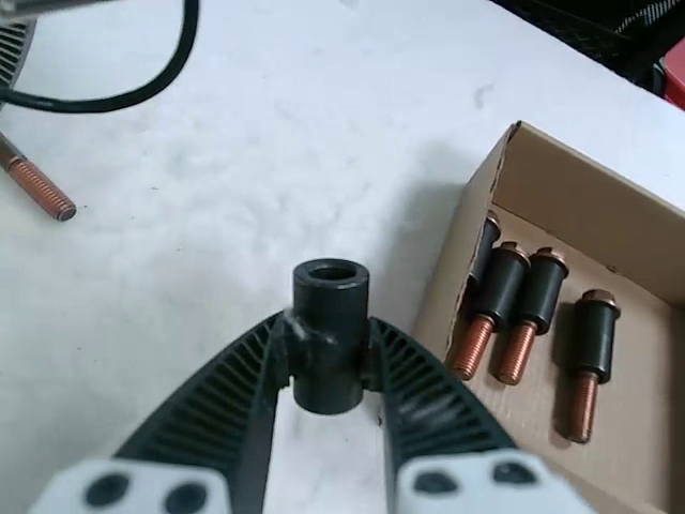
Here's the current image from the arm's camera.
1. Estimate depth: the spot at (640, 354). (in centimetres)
23.6cm
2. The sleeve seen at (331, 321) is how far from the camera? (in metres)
0.126m
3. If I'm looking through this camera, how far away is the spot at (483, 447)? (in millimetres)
84mm
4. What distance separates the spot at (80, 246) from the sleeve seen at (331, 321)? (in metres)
0.116m
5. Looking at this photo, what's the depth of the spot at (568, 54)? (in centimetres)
36.6cm
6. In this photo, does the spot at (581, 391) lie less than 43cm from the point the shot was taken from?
yes
